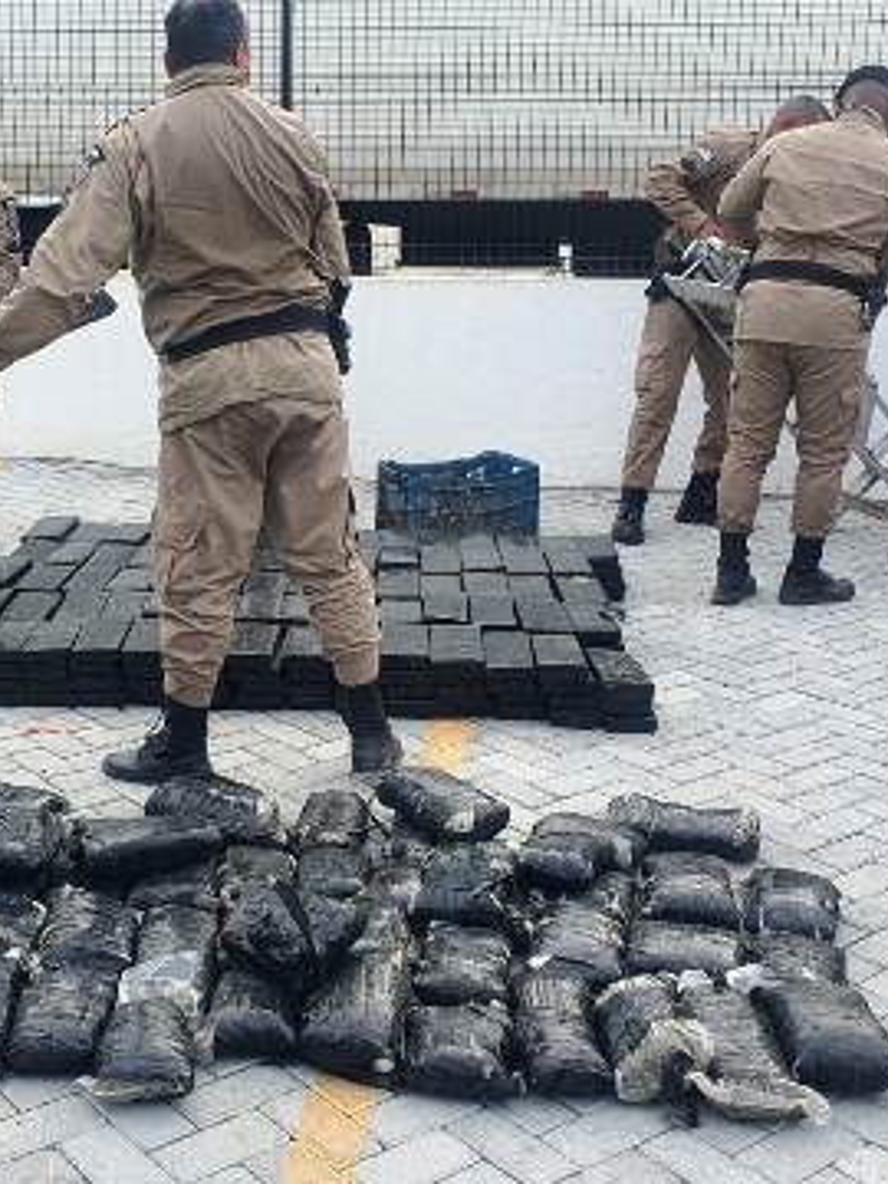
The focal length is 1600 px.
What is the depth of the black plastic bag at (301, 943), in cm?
356.1
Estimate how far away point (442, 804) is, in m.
4.318
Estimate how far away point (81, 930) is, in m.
3.793
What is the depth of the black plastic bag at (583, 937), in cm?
374.0
